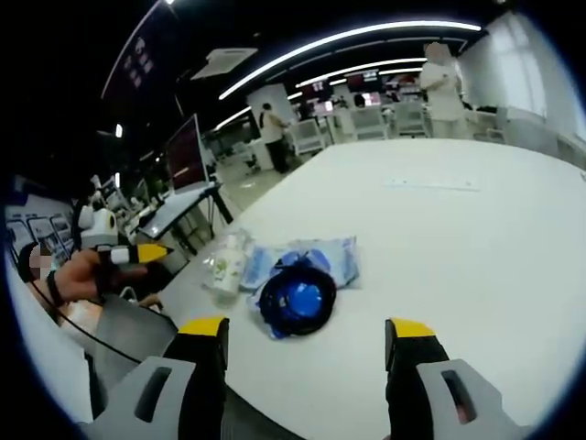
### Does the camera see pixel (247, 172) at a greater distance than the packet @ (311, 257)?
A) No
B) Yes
B

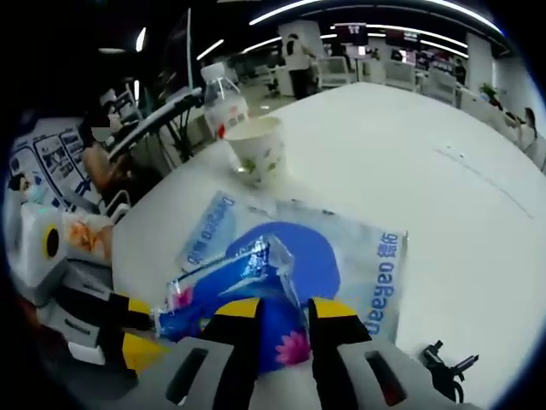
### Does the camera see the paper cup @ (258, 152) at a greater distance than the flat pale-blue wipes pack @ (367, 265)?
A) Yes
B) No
A

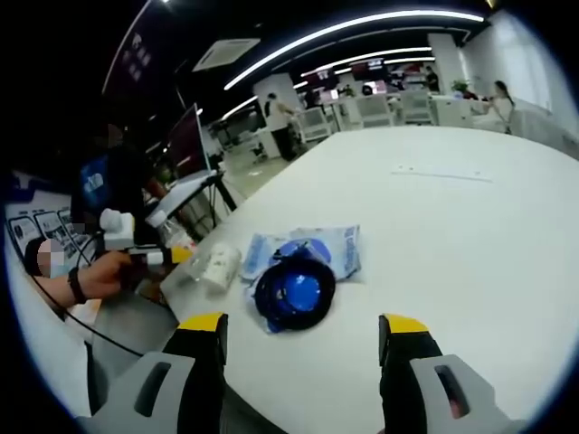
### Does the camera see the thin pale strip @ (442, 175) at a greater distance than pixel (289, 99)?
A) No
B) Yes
A

